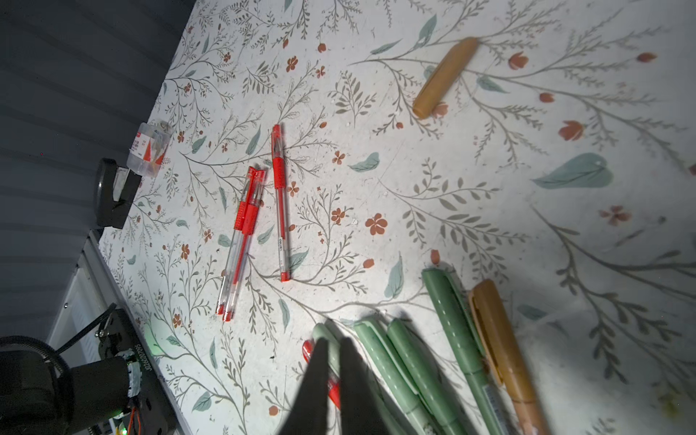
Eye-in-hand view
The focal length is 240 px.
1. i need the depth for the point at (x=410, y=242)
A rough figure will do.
Close to 18 cm.
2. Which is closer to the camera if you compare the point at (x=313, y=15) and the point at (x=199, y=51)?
The point at (x=313, y=15) is closer.
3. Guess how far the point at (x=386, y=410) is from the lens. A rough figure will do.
Maybe 16 cm.
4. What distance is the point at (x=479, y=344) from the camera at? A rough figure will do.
I'd estimate 14 cm.
